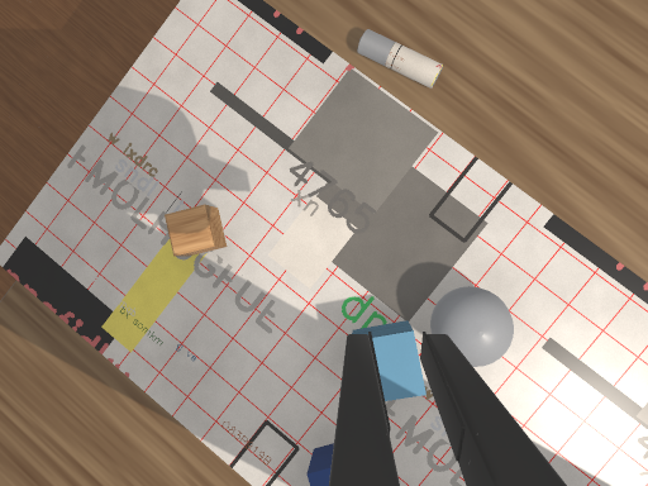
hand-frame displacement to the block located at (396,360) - Right: 18 mm, down: 64 mm, forward: 80 mm
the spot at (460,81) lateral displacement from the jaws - Right: 62 mm
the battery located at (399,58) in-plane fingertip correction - Right: 24 mm, up: 84 mm
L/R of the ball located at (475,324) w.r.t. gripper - Right
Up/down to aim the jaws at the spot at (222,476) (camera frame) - Down
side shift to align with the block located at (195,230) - Left: 94 mm
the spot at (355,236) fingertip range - 139 mm
